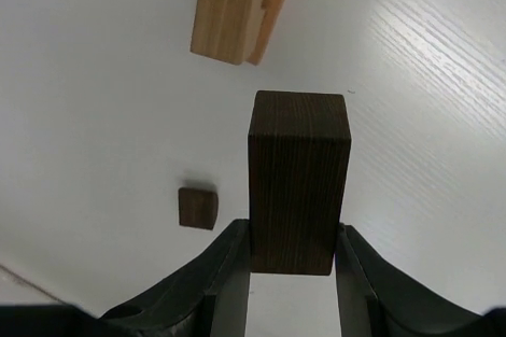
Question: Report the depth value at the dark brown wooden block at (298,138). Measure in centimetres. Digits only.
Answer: 12.1

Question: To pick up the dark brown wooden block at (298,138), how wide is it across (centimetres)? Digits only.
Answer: 2.9

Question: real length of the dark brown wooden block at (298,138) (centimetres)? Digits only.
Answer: 6.3

